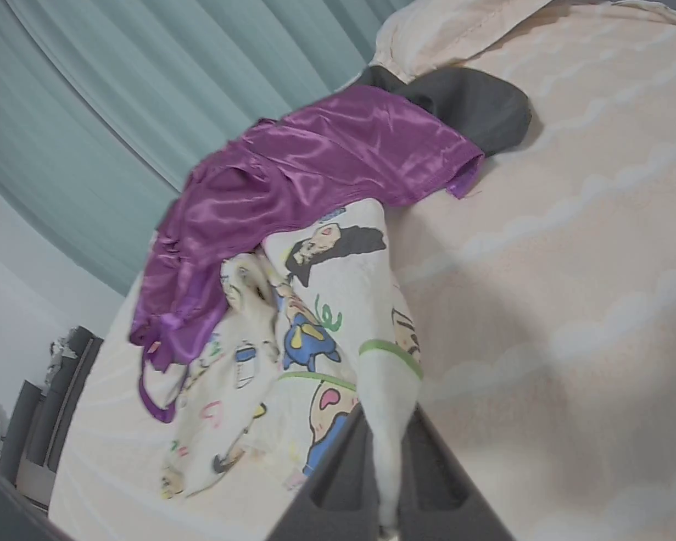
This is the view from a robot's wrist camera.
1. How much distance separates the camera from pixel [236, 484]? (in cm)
Around 18.2 cm.
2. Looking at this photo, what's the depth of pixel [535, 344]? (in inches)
Around 4.5 in.
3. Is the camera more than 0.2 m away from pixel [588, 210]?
No.
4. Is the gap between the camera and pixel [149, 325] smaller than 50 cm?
Yes.
